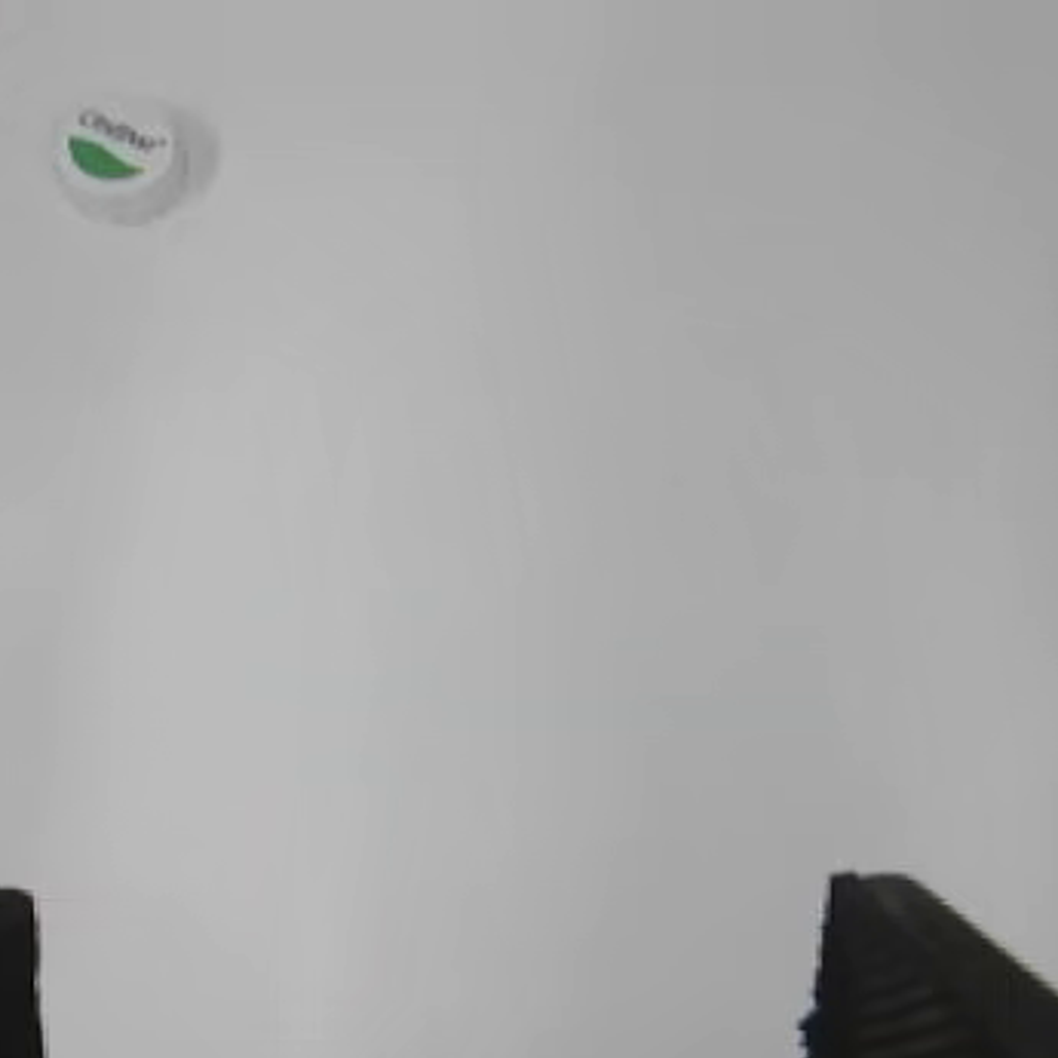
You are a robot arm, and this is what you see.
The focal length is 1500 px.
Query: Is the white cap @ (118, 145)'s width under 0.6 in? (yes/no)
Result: no
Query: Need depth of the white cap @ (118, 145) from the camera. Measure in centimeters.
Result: 40.7 cm
